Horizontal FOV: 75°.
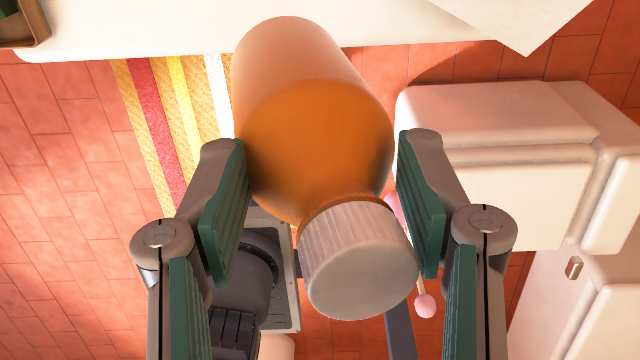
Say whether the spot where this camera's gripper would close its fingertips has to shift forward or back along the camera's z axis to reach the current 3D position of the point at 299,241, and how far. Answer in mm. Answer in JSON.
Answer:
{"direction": "back", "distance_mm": 22}

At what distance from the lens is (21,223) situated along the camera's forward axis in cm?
189.9

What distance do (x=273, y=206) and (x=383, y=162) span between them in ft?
0.130

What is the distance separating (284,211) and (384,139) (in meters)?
0.042

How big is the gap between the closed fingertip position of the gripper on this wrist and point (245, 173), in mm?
28

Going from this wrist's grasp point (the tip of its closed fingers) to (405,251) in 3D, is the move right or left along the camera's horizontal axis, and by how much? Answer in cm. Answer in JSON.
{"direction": "right", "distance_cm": 2.0}

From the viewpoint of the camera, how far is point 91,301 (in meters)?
2.224

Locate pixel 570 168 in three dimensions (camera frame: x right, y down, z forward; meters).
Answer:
(0.657, -0.030, 1.103)

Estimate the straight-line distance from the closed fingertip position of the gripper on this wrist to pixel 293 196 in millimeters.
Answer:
12

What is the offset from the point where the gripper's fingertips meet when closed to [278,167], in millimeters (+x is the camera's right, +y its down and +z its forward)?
(-14, -6, -4)

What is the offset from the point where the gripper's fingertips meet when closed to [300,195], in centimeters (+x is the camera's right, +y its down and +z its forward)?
(-0.7, 0.3, -1.0)

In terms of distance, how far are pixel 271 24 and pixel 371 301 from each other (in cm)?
14.0

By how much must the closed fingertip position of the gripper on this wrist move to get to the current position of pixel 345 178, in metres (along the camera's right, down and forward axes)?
(0.007, -0.002, -0.012)

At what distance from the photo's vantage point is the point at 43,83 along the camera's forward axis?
150.4 cm

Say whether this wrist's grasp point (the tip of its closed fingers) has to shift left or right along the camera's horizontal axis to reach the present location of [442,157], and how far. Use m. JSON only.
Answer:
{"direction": "right", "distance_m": 0.036}

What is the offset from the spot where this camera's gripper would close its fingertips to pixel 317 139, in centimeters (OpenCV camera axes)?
(-0.1, -1.4, -0.7)

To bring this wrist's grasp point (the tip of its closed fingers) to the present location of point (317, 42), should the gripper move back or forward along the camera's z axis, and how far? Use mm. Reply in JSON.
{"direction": "forward", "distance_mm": 39}

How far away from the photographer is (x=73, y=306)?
2249 millimetres

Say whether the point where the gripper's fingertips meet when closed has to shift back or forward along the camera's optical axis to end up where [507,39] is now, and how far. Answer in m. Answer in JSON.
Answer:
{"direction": "forward", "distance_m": 0.276}

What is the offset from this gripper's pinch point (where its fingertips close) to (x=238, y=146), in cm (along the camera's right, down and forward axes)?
(-2.7, -1.3, 0.0)
